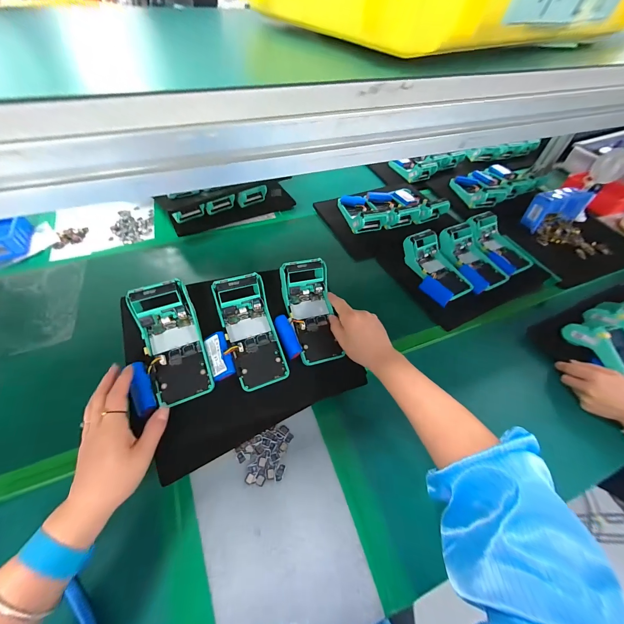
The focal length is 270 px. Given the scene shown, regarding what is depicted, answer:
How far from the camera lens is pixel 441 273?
0.620 metres

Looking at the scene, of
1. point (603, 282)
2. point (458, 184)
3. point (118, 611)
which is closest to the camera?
point (118, 611)

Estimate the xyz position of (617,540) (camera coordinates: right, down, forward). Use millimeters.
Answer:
(939, 703, 834)

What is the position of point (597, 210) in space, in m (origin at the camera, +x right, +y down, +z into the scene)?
(0.923, -0.330, 0.880)

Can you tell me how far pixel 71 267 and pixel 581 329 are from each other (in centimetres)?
107.4

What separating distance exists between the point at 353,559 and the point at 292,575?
7.7 cm

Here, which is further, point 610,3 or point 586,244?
point 586,244

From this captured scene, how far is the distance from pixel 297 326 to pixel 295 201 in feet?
1.713

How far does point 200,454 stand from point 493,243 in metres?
0.805

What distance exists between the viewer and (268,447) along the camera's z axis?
0.412 metres

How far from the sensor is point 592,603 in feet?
0.626

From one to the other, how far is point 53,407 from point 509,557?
715 mm

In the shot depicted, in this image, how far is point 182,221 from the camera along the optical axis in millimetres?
742

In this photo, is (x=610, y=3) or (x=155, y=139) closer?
(x=155, y=139)

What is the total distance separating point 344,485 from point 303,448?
0.078 m

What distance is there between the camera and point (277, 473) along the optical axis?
396 mm

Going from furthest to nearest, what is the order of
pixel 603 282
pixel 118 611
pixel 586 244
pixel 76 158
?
pixel 586 244 > pixel 603 282 > pixel 118 611 > pixel 76 158

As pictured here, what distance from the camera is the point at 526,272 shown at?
70.2 centimetres

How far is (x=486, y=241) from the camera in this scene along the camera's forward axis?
713 mm

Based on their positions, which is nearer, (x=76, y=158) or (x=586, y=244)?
(x=76, y=158)

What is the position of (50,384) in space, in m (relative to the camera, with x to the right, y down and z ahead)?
(-0.507, 0.140, 0.527)

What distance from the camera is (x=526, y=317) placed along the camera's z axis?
59.6cm

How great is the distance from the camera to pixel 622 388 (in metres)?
0.450
